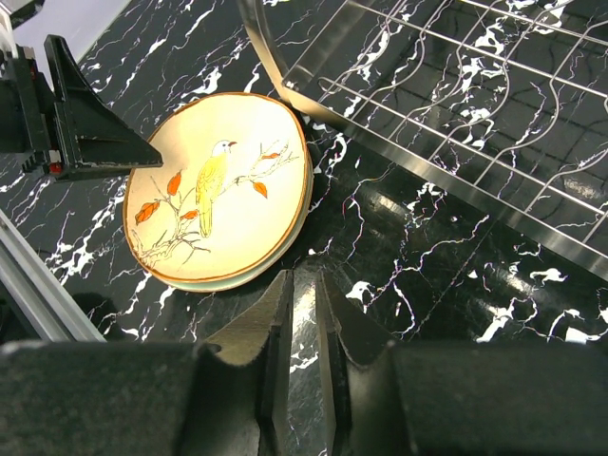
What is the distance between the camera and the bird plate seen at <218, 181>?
about 14.5 inches
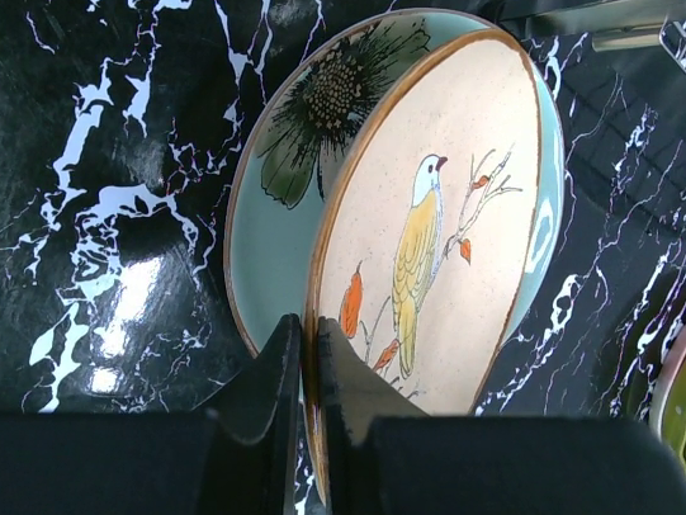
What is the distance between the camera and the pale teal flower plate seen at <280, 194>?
about 7.4 inches
